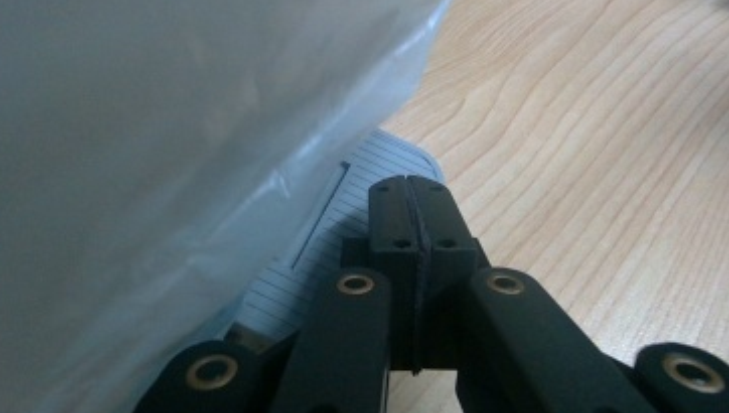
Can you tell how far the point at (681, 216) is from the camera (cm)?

14.4

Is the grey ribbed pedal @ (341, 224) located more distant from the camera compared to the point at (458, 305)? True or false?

true

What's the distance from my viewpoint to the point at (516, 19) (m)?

0.204

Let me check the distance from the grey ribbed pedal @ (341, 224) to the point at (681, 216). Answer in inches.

4.7

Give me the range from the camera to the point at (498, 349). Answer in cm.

5.9

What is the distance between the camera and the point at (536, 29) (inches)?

7.9

